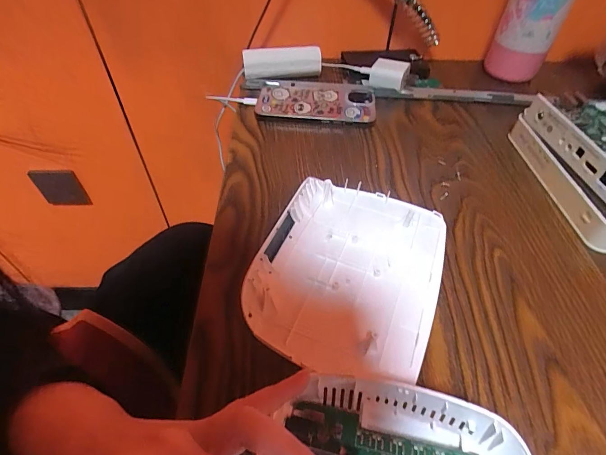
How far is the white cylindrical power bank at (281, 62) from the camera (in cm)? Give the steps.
Opposite edges: (242, 64), (321, 60)
True span: about 10.4 cm
Apparent span = sqrt((321 - 242)^2 + (64 - 60)^2) = 79 px
Focal length: about 350 px
Depth = focal length * true span / apparent span = 350 * 10.4 / 79 = 46.1 cm
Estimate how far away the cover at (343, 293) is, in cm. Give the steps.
Opposite edges: (251, 262), (435, 310)
True span: about 14.3 cm
Apparent span = sqrt((435 - 251)^2 + (310 - 262)^2) = 190 px
Depth = focal length * true span / apparent span = 350 * 14.3 / 190 = 26.3 cm
